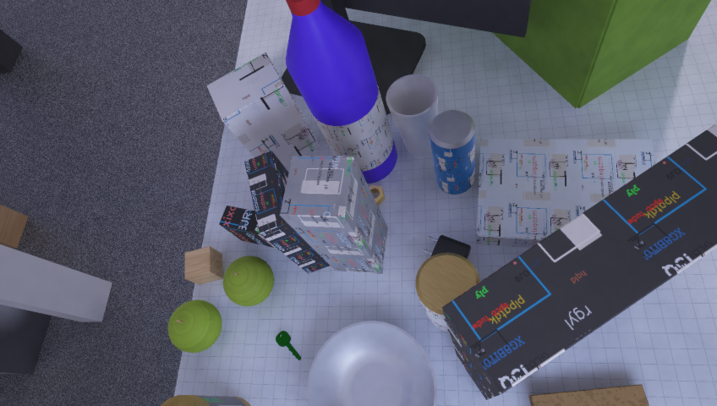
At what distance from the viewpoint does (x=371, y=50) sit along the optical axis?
0.757m

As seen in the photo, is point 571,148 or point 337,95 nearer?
point 337,95

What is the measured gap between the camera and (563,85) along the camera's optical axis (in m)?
0.633

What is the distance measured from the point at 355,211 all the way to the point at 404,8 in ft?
0.993

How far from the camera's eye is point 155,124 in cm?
212.2

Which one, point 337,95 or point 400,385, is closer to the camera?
point 337,95

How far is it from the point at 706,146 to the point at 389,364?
15.87 inches

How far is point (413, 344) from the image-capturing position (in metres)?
0.525

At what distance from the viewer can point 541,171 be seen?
0.578 m

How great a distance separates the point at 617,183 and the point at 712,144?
29.4cm

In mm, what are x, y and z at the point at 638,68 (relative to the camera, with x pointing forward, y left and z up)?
(636, -399, 191)

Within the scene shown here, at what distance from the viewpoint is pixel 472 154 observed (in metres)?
0.546

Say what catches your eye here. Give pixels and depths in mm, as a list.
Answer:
- key (285,342): 594 mm
- can (443,283): 459 mm
- box (262,111): 593 mm

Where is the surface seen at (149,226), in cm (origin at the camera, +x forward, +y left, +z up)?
(188.9, 88.4, -9.8)

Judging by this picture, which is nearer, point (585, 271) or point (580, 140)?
point (585, 271)

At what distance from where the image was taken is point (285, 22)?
0.847 m

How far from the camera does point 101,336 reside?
1729mm

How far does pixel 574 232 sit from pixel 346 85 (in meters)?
0.283
